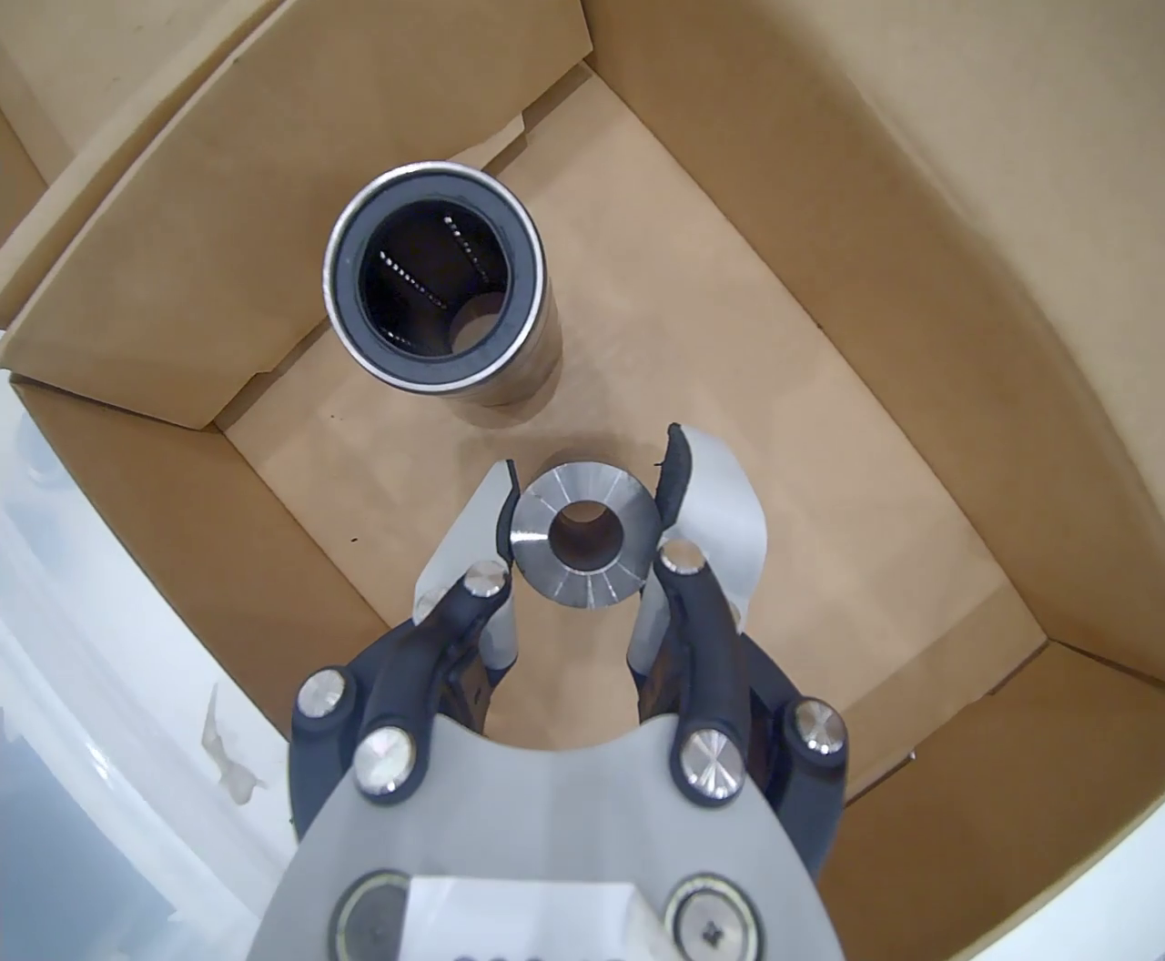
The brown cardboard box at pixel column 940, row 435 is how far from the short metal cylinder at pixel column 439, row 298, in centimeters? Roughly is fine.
about 17 cm
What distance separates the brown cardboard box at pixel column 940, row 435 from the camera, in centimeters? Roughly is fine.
about 14 cm
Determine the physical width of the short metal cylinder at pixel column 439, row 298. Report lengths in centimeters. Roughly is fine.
about 5 cm
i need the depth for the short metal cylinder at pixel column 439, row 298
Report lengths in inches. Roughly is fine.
about 5 in
